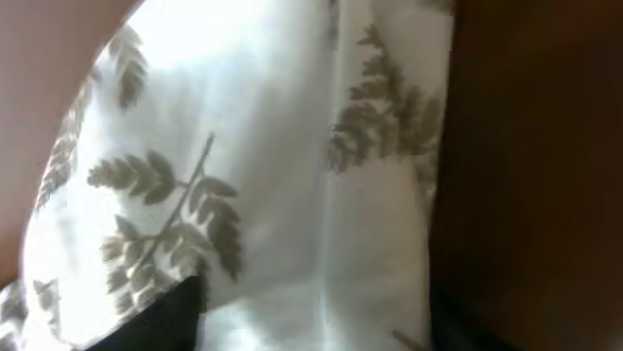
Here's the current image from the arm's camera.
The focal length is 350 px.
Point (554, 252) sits 7.6 cm from the camera.
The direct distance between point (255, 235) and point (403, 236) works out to 3.5 cm.
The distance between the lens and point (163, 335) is 6.9 cm.
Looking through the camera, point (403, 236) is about 7.2 cm away.
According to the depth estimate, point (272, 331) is 8.2 cm from the camera.
